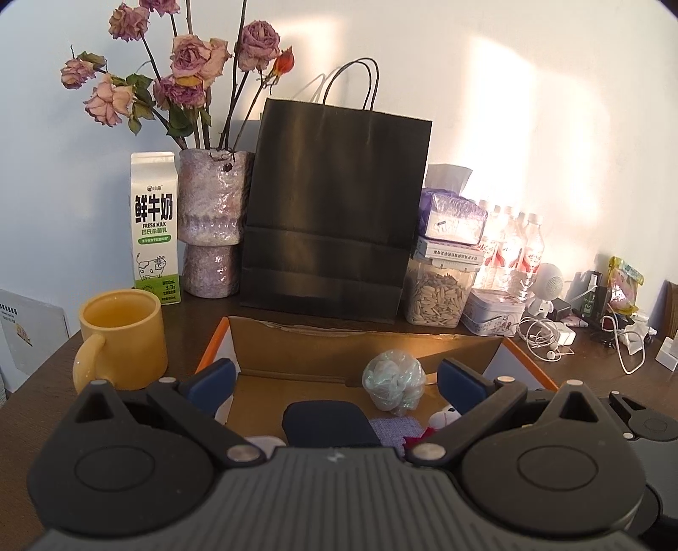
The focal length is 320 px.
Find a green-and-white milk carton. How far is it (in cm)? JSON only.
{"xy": [154, 229], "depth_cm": 39.9}
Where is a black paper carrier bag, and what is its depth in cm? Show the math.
Location: (335, 212)
Endpoints: (252, 174), (419, 198)
Span in pixels = sqrt((419 - 252)**2 + (198 - 174)**2) = 169 px
Actual span ~ 24.9 cm
Depth = focal length * actual span / span in pixels = 320 * 24.9 / 169 = 47.1 cm
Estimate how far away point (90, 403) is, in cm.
6.6
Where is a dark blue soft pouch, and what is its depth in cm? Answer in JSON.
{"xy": [326, 420], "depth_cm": 23.5}
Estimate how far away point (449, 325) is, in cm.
52.3
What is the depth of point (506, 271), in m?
0.572
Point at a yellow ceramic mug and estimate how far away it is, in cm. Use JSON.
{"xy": [123, 339], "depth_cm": 24.4}
